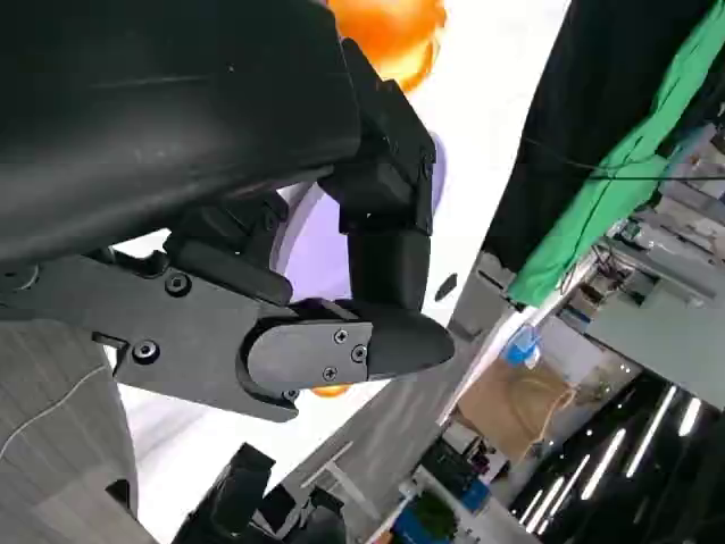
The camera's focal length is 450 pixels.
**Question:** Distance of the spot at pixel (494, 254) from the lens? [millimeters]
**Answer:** 957mm.

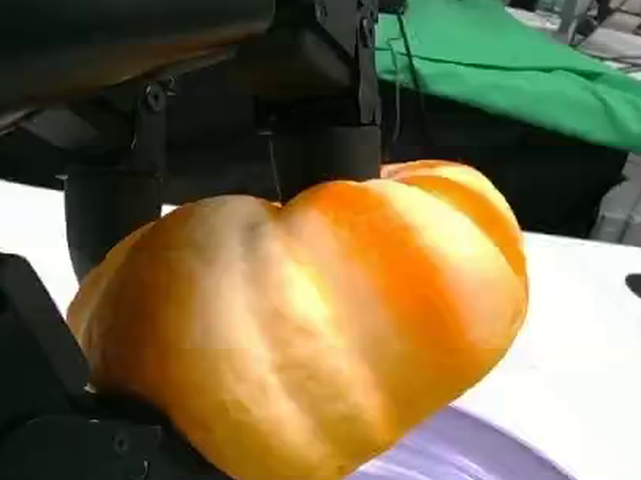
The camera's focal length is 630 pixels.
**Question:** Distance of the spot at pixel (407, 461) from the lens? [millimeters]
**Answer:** 273mm.

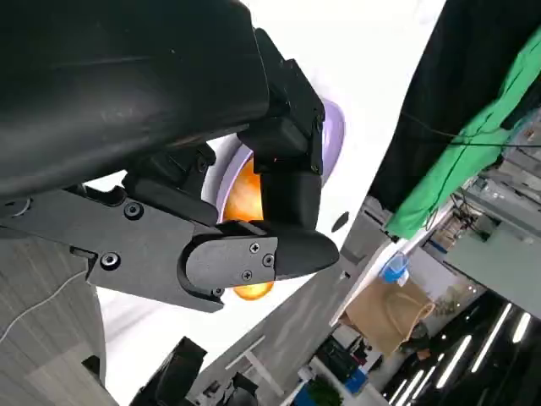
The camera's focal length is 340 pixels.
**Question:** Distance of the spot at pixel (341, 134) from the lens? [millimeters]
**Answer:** 408mm.

